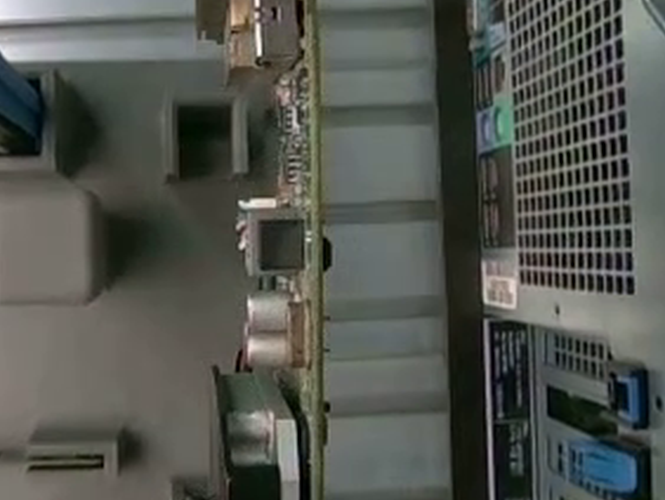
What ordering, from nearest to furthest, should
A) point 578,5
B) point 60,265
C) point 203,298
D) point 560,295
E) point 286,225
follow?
point 286,225
point 60,265
point 578,5
point 560,295
point 203,298

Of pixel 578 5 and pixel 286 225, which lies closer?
pixel 286 225

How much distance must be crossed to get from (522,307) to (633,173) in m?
0.095

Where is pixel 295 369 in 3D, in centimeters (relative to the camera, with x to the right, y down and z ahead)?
(-0.6, 1.9, 14.8)

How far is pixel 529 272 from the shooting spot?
32.9 centimetres

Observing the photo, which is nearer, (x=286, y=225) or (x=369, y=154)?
(x=286, y=225)

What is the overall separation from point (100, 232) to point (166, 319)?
0.137 m

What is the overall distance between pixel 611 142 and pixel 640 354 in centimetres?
5.8

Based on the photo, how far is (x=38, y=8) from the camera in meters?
0.368

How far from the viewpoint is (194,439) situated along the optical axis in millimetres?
372

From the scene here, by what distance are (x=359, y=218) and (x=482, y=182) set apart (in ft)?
0.166

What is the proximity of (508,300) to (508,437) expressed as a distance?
0.204 ft

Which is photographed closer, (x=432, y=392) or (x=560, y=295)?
(x=560, y=295)

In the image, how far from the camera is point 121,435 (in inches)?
14.44

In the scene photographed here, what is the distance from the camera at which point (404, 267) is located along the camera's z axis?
388 millimetres

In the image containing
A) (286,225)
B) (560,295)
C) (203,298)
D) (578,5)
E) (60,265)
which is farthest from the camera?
(203,298)

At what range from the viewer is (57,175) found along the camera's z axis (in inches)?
13.80

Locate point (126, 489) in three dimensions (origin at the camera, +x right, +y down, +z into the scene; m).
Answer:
(-0.084, 0.097, 0.367)

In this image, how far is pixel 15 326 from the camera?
361 mm

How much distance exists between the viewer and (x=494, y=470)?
0.377 meters

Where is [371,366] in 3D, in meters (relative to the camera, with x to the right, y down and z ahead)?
(0.015, 0.048, 0.386)

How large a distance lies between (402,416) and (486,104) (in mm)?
129

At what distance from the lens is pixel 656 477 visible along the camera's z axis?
0.246 meters
